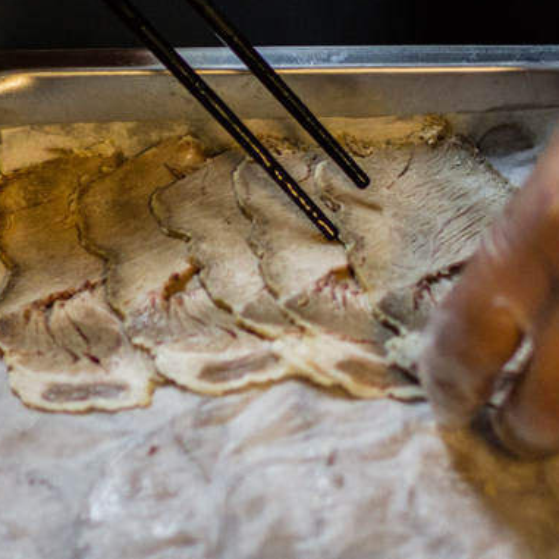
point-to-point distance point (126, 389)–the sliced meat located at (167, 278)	36 millimetres
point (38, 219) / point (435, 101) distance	132 millimetres
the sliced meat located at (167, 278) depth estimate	376 millimetres
